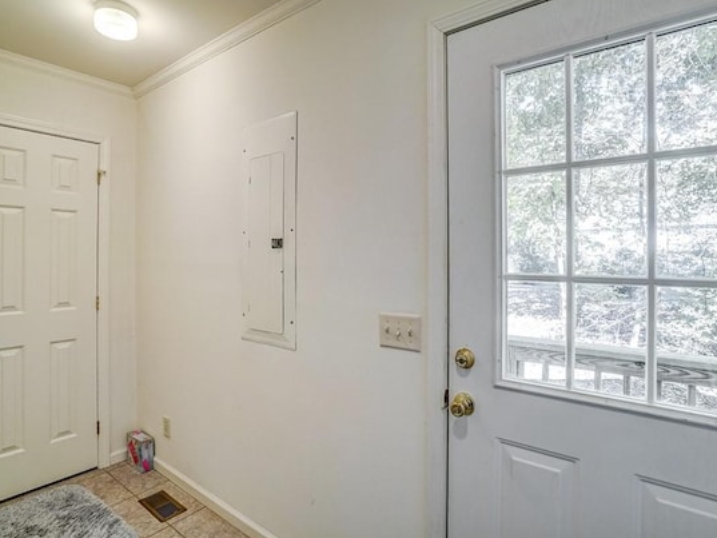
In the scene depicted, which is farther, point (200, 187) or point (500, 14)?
point (200, 187)

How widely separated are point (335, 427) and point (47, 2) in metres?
2.21

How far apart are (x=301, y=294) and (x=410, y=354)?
59 cm

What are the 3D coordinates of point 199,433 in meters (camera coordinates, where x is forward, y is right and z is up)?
(2.20, -0.89, -0.93)

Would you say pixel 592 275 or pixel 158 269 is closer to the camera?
pixel 592 275

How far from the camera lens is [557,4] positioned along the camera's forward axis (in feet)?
3.34

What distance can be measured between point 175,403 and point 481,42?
2452 mm

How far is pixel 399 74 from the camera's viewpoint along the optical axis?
4.37 ft

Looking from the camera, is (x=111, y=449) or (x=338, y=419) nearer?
(x=338, y=419)

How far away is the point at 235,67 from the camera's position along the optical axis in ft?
6.51

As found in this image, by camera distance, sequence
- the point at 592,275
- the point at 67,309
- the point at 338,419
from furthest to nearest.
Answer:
1. the point at 67,309
2. the point at 338,419
3. the point at 592,275

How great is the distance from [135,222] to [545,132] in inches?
105

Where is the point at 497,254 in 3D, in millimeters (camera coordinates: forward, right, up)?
(1116, 417, 44)

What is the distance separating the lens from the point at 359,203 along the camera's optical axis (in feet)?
4.76

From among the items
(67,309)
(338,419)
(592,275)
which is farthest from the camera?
(67,309)

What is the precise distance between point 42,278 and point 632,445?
9.72ft

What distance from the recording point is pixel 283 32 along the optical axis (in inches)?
68.5

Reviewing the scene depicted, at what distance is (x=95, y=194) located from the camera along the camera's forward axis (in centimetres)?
257

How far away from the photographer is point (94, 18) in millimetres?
1828

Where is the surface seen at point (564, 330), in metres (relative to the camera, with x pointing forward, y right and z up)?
(1.02, 0.57, -0.17)

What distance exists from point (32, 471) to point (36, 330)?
83 centimetres

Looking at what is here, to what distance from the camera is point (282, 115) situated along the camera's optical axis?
1.75 m

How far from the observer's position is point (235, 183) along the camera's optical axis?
1988 millimetres
